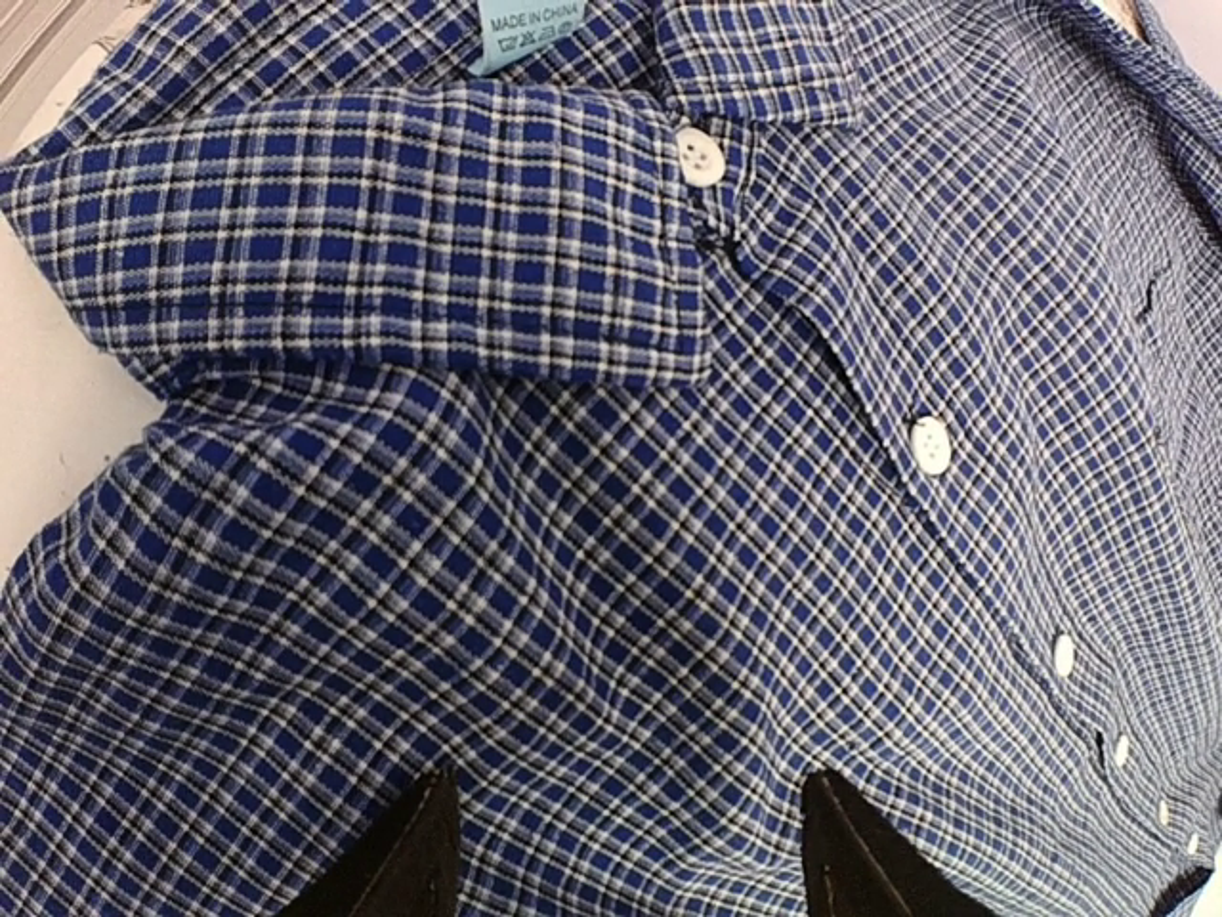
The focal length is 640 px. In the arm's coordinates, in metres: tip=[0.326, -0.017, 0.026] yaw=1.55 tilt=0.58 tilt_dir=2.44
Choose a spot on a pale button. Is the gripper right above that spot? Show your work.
Pale button: at (701, 161)
Going straight down, the gripper lands at: (624, 800)
Offset right in the picture ≈ 0.015 m
Offset up in the picture ≈ 0.103 m
Picture right, in the arm's axes = (cos(yaw), sin(yaw)) = (cos(1.55), sin(1.55)) = (0.021, 1.000)
Picture up, in the arm's axes = (-sin(yaw), cos(yaw)) = (-1.000, 0.021)
Move = offset right · picture right + offset up · picture up = 0.015 · (0.021, 1.000) + 0.103 · (-1.000, 0.021) = (-0.103, 0.017) m
Goal = tip + move = (0.326, -0.017) + (-0.103, 0.017) = (0.223, 0.000) m
Length of the move = √((-0.103)² + 0.017²) = 0.104 m
Lined up (within 0.02 m)? 0.104 ≥ 0.02, so no
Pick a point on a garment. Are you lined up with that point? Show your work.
Garment: at (531, 486)
Going straight down, the gripper lands at: (624, 800)
Offset right in the picture ≈ -0.014 m
Offset up in the picture ≈ 0.051 m
Picture right, in the arm's axes = (cos(yaw), sin(yaw)) = (cos(1.55), sin(1.55)) = (0.021, 1.000)
Picture up, in the arm's axes = (-sin(yaw), cos(yaw)) = (-1.000, 0.021)
Move = offset right · picture right + offset up · picture up = -0.014 · (0.021, 1.000) + 0.051 · (-1.000, 0.021) = (-0.051, -0.013) m
Goal = tip + move = (0.326, -0.017) + (-0.051, -0.013) = (0.275, -0.030) m
Length of the move = √((-0.051)² + (-0.013)²) = 0.053 m
Lined up (within 0.02 m)? 0.053 ≥ 0.02, so no
